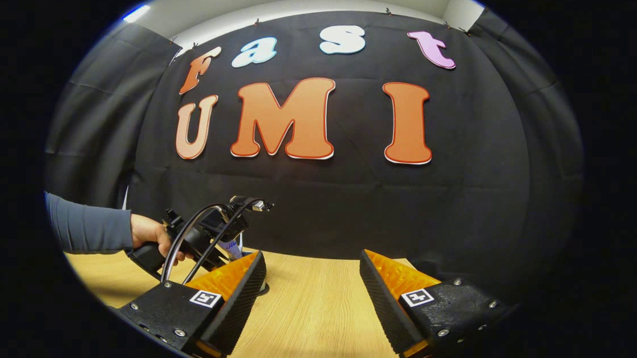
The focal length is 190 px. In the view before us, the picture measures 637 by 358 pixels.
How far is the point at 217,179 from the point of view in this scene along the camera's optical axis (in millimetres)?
596

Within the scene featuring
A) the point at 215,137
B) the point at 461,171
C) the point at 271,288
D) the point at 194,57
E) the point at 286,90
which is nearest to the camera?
the point at 271,288

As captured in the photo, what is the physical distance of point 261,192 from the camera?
1.858 ft

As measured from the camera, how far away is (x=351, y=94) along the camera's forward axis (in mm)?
494

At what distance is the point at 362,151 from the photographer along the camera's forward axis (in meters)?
0.498

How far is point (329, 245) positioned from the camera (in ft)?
1.780

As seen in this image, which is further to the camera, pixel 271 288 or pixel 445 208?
pixel 445 208

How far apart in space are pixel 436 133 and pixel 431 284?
0.517m

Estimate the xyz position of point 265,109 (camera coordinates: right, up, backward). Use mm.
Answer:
(-172, 260, -541)

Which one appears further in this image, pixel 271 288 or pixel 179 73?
pixel 179 73

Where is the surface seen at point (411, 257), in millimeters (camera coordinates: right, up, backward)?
(310, -297, -497)

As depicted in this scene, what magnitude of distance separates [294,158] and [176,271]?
0.520 m

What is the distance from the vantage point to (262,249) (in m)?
0.585

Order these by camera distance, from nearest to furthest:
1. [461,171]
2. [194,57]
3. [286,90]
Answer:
[461,171], [286,90], [194,57]

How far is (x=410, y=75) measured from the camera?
448mm

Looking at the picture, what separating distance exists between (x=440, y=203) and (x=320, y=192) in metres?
0.375

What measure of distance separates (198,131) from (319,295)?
30.07 inches

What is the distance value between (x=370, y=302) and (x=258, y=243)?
440mm

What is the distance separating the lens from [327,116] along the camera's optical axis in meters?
0.508

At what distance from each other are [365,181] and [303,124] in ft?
0.857

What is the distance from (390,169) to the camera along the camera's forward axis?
487mm

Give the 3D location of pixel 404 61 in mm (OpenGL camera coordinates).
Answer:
(302, 455, -449)

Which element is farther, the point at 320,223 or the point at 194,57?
the point at 194,57
